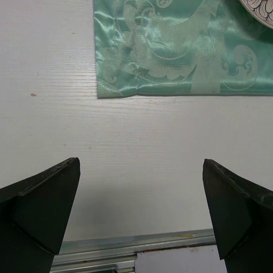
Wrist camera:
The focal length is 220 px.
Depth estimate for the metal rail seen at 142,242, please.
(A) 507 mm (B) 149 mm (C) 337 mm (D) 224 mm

(C) 337 mm

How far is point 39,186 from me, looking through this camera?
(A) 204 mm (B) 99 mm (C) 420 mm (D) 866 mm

(B) 99 mm

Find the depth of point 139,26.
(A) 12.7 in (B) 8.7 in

(A) 12.7 in

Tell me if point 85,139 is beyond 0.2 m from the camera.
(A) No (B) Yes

(B) Yes

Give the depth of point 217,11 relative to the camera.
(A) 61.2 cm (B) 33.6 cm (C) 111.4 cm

(B) 33.6 cm

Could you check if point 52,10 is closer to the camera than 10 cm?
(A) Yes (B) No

(B) No

